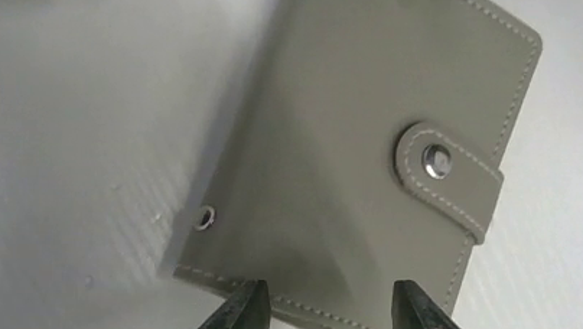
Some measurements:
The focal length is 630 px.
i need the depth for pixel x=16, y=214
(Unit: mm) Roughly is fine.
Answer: Roughly 147 mm from the viewpoint.
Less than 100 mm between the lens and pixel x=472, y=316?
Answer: No.
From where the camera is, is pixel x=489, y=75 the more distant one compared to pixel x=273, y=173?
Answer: Yes.
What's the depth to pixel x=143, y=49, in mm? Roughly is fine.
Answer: Its depth is about 164 mm.
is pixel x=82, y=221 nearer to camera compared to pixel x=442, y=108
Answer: Yes.
